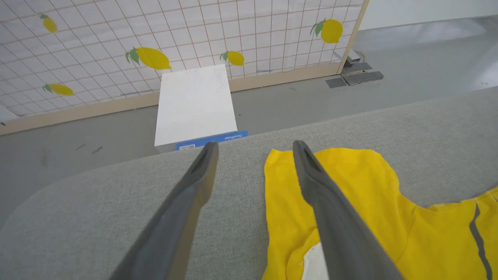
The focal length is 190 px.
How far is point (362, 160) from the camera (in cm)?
21.1
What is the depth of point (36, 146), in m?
0.706
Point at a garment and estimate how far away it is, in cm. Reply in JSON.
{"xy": [438, 239], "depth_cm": 15.5}
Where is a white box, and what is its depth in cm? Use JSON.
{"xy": [196, 116], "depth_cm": 54.9}
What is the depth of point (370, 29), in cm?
85.6
